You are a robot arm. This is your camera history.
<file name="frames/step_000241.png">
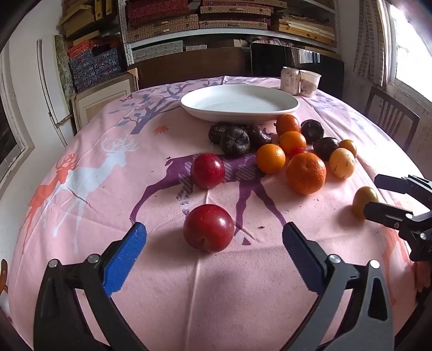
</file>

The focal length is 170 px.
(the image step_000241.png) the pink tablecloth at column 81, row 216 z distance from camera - 15.9 cm
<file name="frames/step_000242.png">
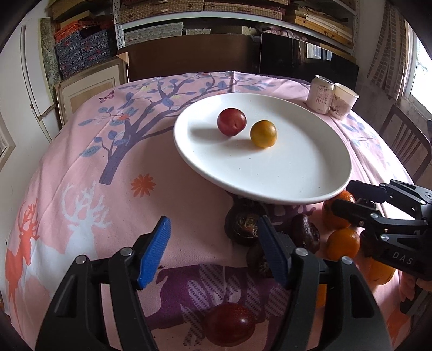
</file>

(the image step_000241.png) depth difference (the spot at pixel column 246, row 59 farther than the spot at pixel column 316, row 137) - 78.3 cm
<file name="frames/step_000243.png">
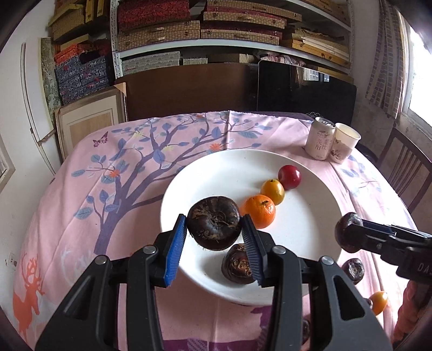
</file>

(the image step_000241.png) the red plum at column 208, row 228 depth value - 11.7 cm
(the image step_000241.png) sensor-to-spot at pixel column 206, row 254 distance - 13.1 cm
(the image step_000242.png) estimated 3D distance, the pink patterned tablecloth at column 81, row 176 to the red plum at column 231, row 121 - 23.6 cm
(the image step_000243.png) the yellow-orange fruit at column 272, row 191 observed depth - 22.2 cm
